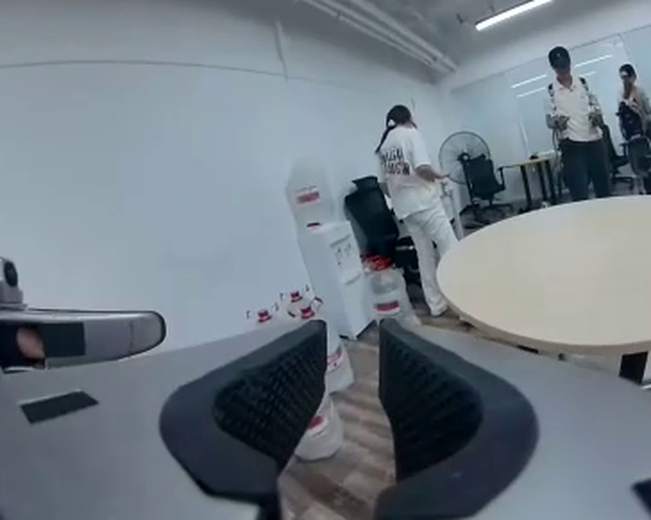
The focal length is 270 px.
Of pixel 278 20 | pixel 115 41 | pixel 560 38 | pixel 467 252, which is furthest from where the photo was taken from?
pixel 560 38

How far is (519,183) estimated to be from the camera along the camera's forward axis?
425.0cm

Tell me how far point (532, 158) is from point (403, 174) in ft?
12.794

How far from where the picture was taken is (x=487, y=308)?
618 mm

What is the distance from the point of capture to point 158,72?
1.355 meters

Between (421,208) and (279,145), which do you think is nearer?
(421,208)

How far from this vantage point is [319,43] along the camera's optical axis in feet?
7.731

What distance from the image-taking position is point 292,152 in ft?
7.045

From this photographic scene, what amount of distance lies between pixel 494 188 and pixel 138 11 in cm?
540.7

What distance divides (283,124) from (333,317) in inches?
64.51

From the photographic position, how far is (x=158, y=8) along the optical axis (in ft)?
4.091

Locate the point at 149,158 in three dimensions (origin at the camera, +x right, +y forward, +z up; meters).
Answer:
(-1.067, 1.411, 0.554)

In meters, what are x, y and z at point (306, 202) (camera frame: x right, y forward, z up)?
(-0.147, 2.052, 0.430)

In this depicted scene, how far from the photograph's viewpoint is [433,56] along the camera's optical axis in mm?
3554

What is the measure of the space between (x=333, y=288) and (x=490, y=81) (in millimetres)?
4989

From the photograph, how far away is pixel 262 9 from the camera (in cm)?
183.7

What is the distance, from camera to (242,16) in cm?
171.2

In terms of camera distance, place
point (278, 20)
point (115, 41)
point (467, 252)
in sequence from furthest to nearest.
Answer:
point (278, 20)
point (115, 41)
point (467, 252)

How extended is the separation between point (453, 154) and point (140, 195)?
467.8 centimetres

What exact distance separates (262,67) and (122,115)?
3.998ft

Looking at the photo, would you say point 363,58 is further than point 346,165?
Yes

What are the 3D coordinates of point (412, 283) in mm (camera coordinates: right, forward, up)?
(847, 2660, -248)
